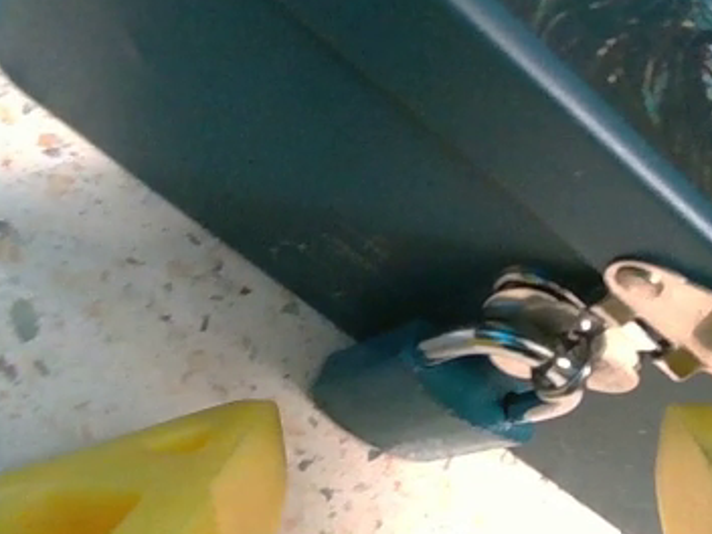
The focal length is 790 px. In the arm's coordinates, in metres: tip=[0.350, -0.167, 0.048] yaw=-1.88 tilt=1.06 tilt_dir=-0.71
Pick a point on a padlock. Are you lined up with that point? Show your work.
Padlock: at (421, 395)
Spot straight below the gripper: (393, 455)
Offset right in the image ≈ -0.002 m
Offset up in the image ≈ 0.007 m
Image right, in the arm's axes = (cos(yaw), sin(yaw)) = (cos(-1.88), sin(-1.88)) = (-0.304, -0.953)
Image up, in the arm's axes = (-sin(yaw), cos(yaw)) = (0.953, -0.304)
Move = offset right × image right + offset up × image up = -0.002 × (-0.304, -0.953) + 0.007 × (0.953, -0.304) = (0.007, 0.000) m
New position = tip + move = (0.350, -0.167) + (0.007, 0.000) = (0.357, -0.167) m
Length of the move = √(0.007² + 0.000²) = 0.007 m
Lined up (within 0.02 m)? 0.007 < 0.02, so yes
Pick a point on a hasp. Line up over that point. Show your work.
Hasp: at (696, 330)
Spot straight below the gripper: (393, 455)
Offset right in the image ≈ 0.009 m
Offset up in the image ≈ 0.009 m
Image right, in the arm's axes = (cos(yaw), sin(yaw)) = (cos(-1.88), sin(-1.88)) = (-0.304, -0.953)
Image up, in the arm's axes = (-sin(yaw), cos(yaw)) = (0.953, -0.304)
Move = offset right × image right + offset up × image up = 0.009 × (-0.304, -0.953) + 0.009 × (0.953, -0.304) = (0.006, -0.011) m
New position = tip + move = (0.350, -0.167) + (0.006, -0.011) = (0.356, -0.178) m
Length of the move = √(0.006² + (-0.011)²) = 0.013 m
Lined up before the move (within 0.02 m)? 0.013 < 0.02, so yes
